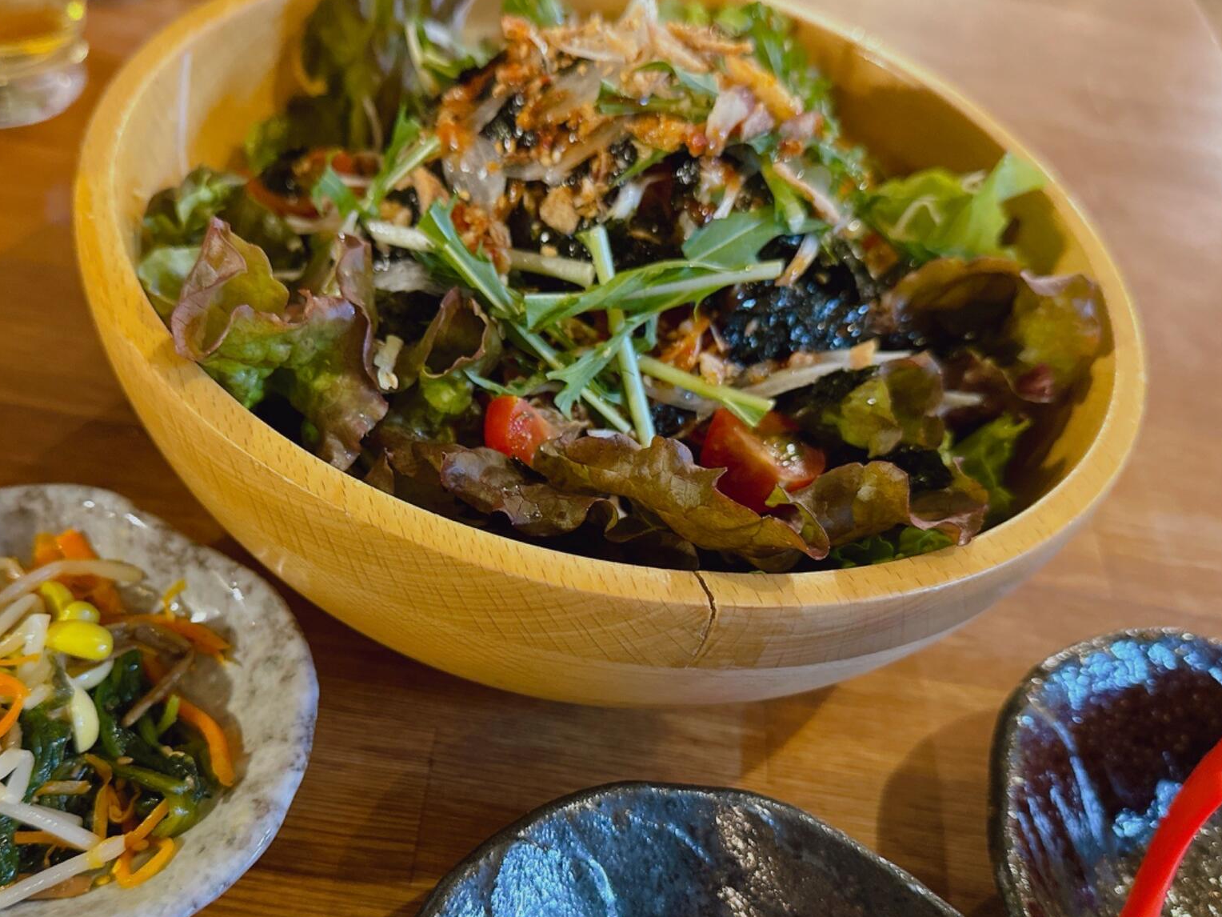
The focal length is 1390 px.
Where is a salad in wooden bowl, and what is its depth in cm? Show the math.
Location: (595, 320)
Edge pixels: (87, 189), (1120, 451)
Size in the image = √((1120 - 87)² + (451 - 189)²) = 1066 px
True size ≈ 25.5 cm
Depth = focal length · true size / size in the image = 1390 · 25.5 / 1066 = 33.3 cm
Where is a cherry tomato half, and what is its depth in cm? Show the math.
Location: (757, 458)
Edge pixels: (703, 445), (821, 472)
Size in the image = √((821 - 703)² + (472 - 445)²) = 121 px
True size ≈ 2.7 cm
Depth = focal length · true size / size in the image = 1390 · 2.7 / 121 = 31.0 cm
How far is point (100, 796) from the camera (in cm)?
27.0
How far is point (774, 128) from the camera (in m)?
0.35
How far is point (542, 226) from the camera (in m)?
0.35
